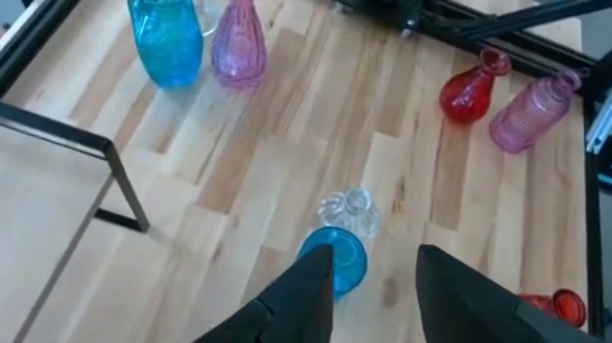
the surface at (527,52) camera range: 67cm
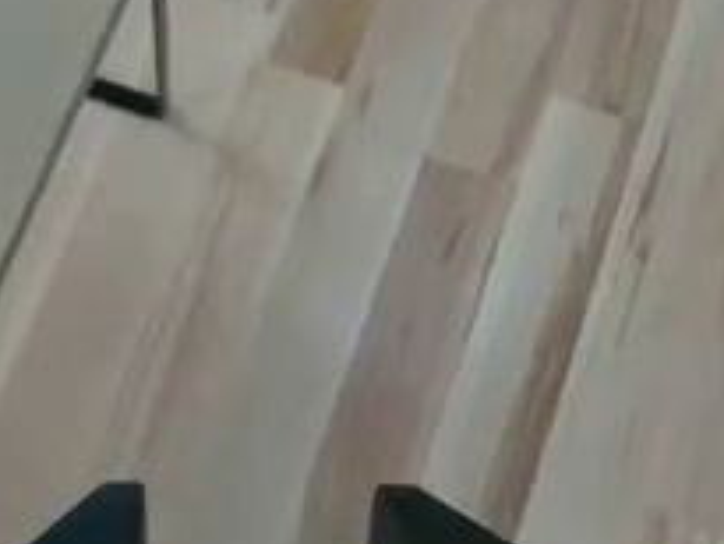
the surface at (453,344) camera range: 50cm
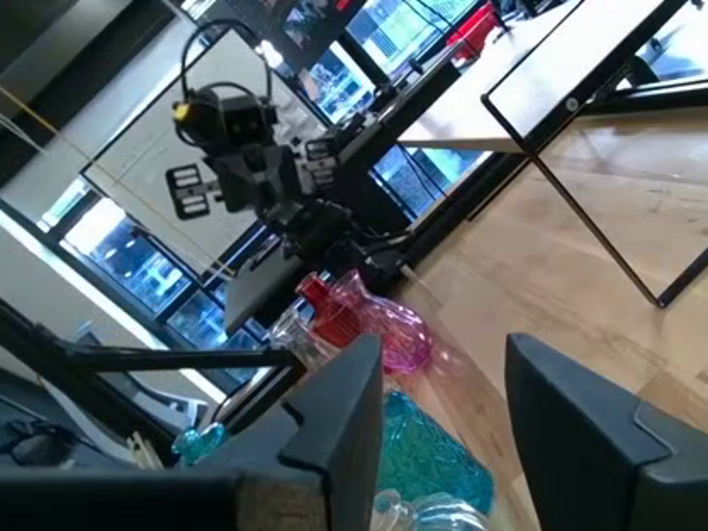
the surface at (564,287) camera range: 45cm
